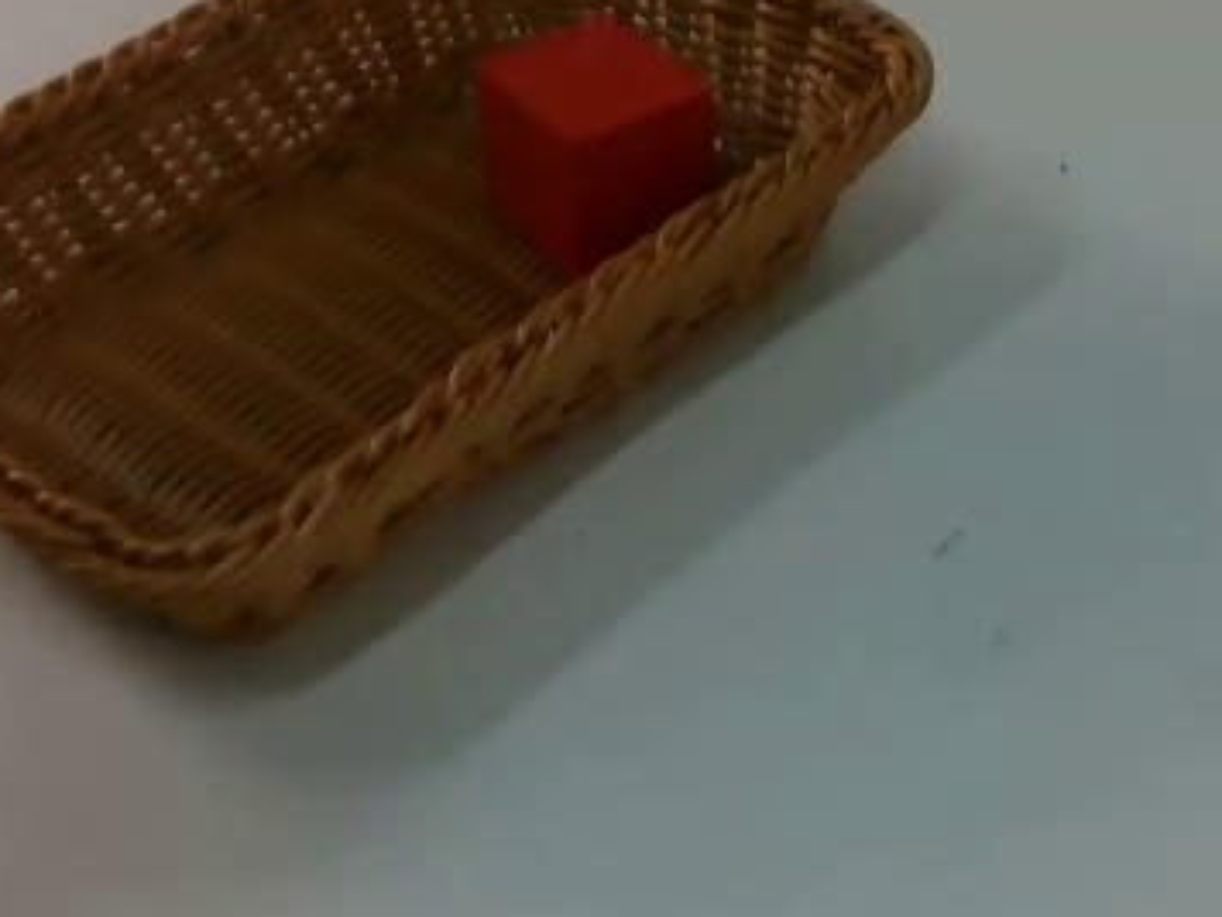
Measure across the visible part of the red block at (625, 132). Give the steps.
Actual size ≈ 7.2 cm
Endpoints: (490, 179), (714, 102)
Apparent size = √((714 - 490)² + (179 - 102)²) = 237 px
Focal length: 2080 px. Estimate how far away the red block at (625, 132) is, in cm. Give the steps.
Distance = focal length · actual size / apparent size = 2080 · 7.2 / 237 = 63.2 cm
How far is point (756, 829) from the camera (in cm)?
49.9
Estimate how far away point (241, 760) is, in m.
0.516
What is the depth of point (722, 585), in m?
0.554
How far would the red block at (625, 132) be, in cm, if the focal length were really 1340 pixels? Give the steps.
Distance = focal length · actual size / apparent size = 1340 · 7.2 / 237 = 40.7 cm
